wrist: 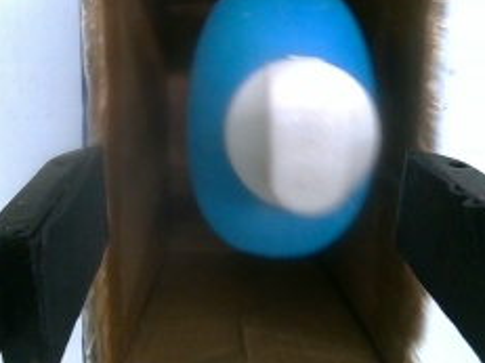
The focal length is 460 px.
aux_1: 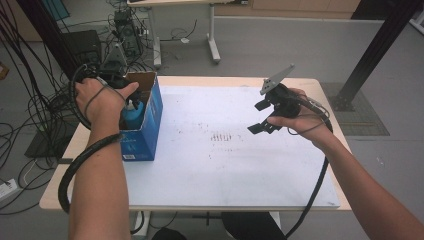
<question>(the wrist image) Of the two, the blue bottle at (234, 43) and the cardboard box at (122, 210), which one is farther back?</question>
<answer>The cardboard box</answer>
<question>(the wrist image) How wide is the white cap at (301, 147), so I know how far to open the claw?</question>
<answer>0.034 metres</answer>
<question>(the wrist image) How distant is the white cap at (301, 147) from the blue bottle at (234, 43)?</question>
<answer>0.041 metres</answer>
